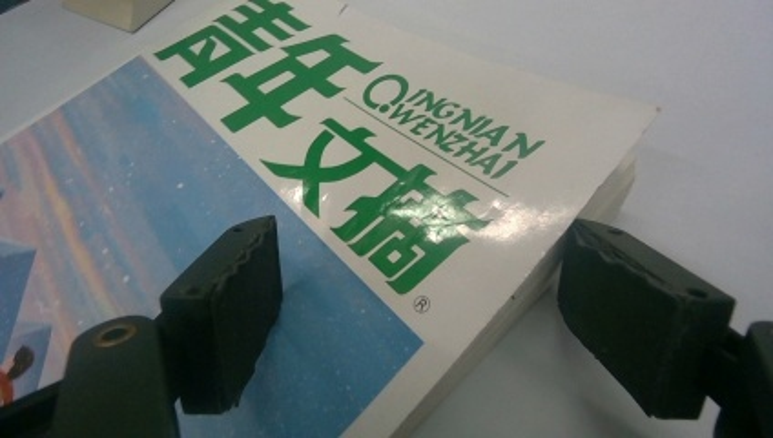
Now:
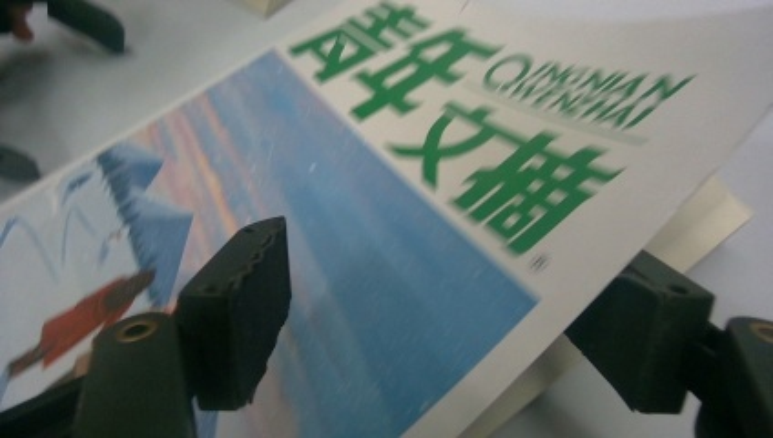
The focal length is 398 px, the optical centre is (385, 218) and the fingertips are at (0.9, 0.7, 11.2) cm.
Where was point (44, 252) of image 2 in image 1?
out of view
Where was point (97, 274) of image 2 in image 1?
out of view
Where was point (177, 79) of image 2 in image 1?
[30, 104]
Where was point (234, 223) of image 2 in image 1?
[87, 255]
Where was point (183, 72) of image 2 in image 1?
[37, 95]
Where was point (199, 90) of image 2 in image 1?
[55, 107]
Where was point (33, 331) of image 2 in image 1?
out of view
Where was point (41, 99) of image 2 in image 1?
out of view
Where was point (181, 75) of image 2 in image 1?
[35, 100]
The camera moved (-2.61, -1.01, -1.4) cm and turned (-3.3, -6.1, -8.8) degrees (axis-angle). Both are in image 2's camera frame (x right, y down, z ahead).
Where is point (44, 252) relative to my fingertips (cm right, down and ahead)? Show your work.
Same point in image 1: out of view, so can't triangulate
Depth by eye: about 17.5 cm
Right of the camera: about -15.2 cm
Down from the camera: about 1.5 cm
Offset = (right, down, depth) - fingertips = (-15.2, 1.5, 17.5) - (0.9, 0.7, 11.2) = (-16.1, 0.8, 6.3) cm
Would the fingertips close on that exact spot? no
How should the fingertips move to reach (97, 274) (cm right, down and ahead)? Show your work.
Same point in image 1: out of view, so can't triangulate
Depth by eye: about 16.2 cm
Right of the camera: about -11.9 cm
Down from the camera: about 2.3 cm
Offset = (right, down, depth) - fingertips = (-11.9, 2.3, 16.2) - (0.9, 0.7, 11.2) = (-12.8, 1.6, 5.0) cm
Would the fingertips close on that exact spot? no
